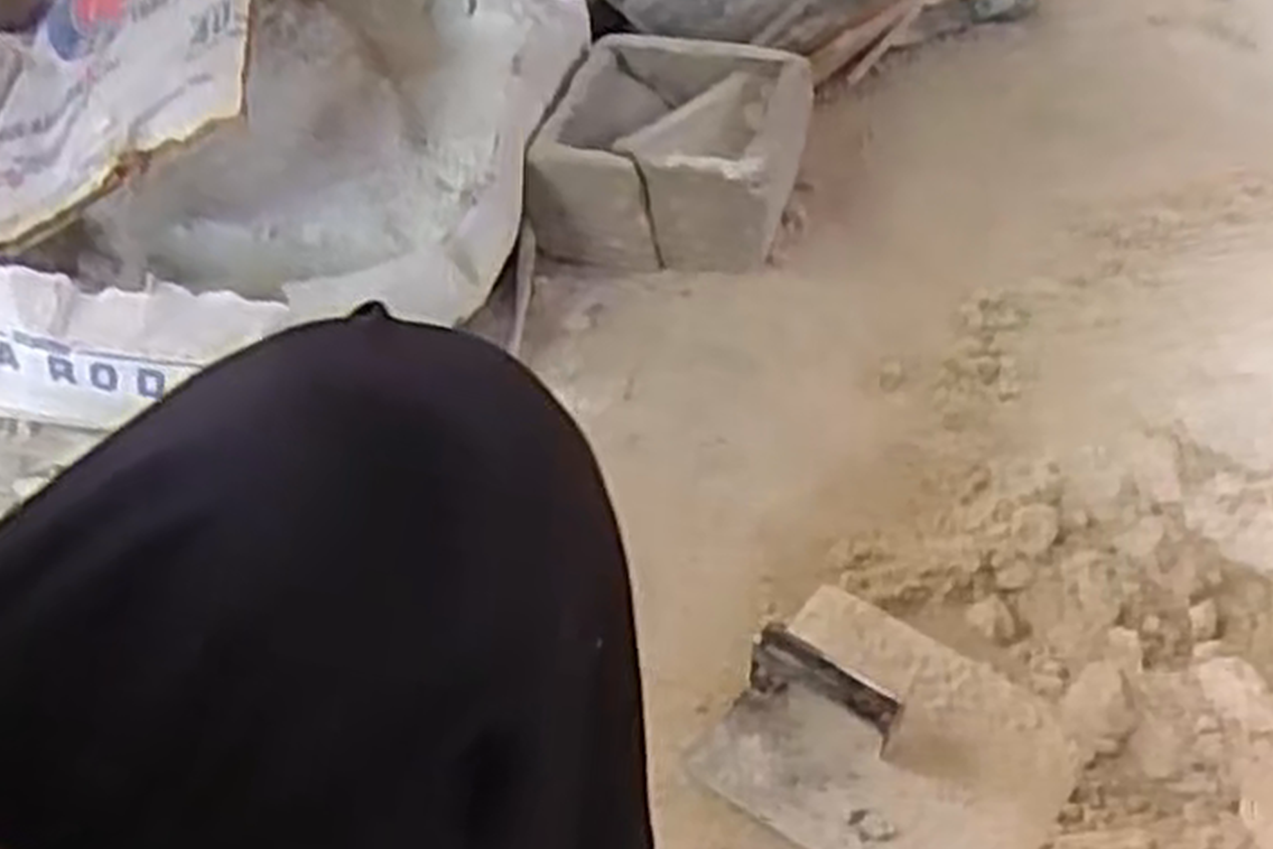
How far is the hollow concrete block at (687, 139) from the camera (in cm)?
111.7
